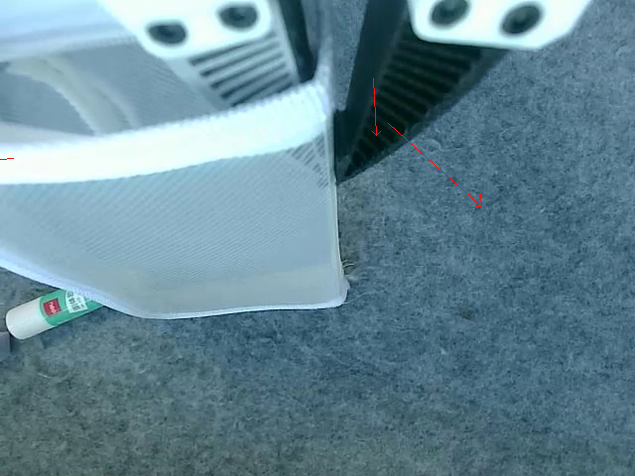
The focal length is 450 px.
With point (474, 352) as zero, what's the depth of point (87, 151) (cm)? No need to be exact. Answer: -19
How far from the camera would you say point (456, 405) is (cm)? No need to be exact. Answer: 30
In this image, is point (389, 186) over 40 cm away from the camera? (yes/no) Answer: No.
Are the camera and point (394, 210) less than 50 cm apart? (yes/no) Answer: Yes.
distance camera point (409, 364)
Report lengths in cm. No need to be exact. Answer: 29
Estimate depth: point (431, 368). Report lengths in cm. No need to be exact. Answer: 29
